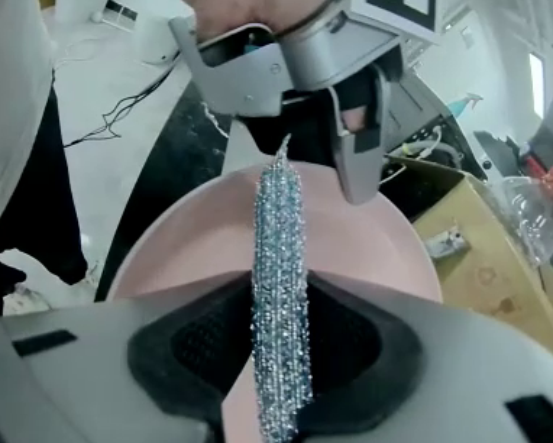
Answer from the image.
How far off is the plate located at (358, 241) from whoever took this picture?
=> ~198 mm
Camera-wise, the scrubber located at (280, 278) or the point at (446, 45), which is closer?
=> The scrubber located at (280, 278)
Of the two, the point at (423, 268) and the point at (311, 128), which one is farther back?
=> The point at (423, 268)
How far away from the viewer does the point at (223, 54) sit?
=> ~94 mm
The point at (251, 290) — depth?
=> ~102 mm
Say the depth of the point at (450, 0).
=> ~1049 mm
Where along the depth axis is the point at (125, 89), counting from the camera?
=> ~1154 mm
